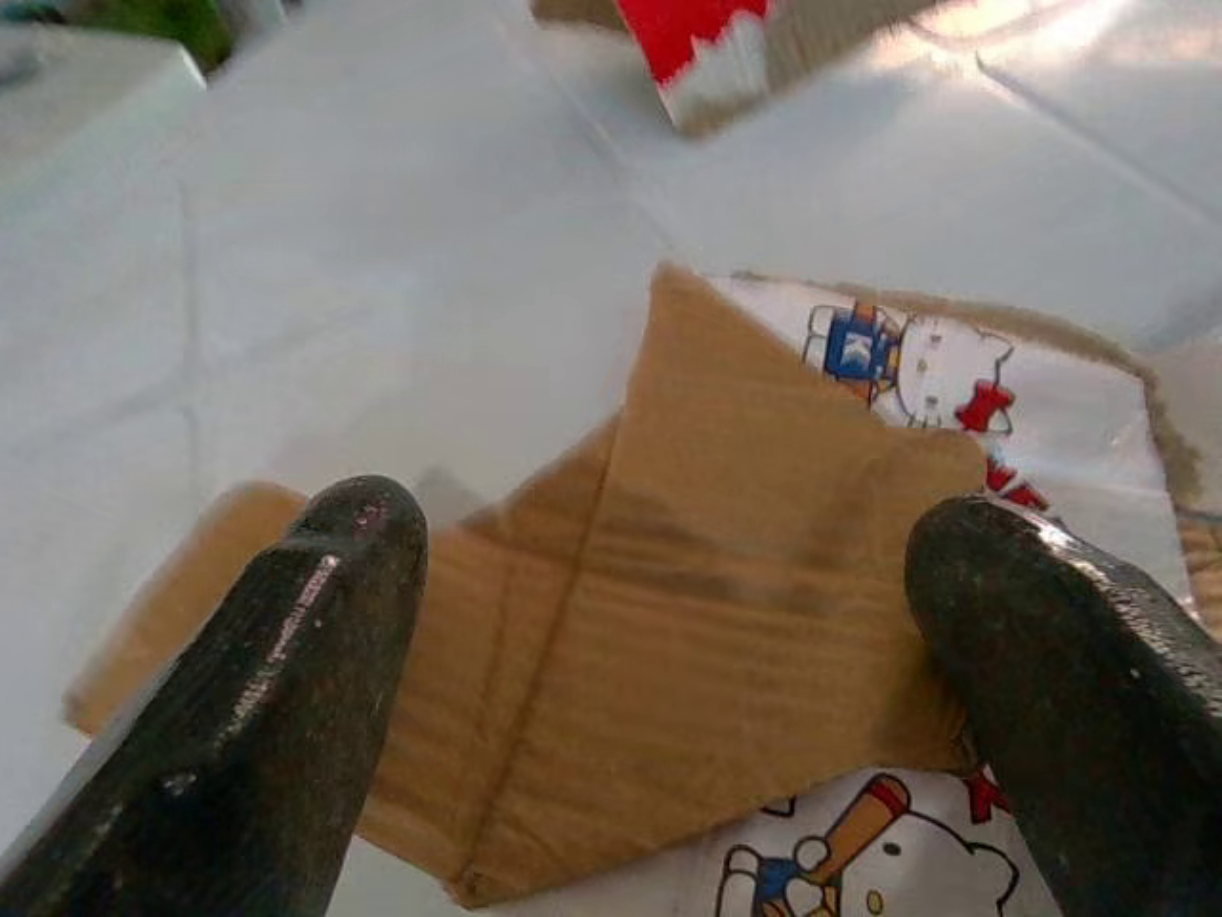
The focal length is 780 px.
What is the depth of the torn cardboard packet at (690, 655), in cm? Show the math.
Actual size ~ 6.8 cm
Endpoints: (460, 519), (871, 763)
Size in pixels = sqrt((871 - 460)**2 + (763 - 519)**2) = 478 px
Distance = focal length * actual size / size in pixels = 780 * 6.8 / 478 = 11.1 cm
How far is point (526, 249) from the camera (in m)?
0.191
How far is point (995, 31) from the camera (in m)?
0.227
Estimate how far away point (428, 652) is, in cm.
10.2
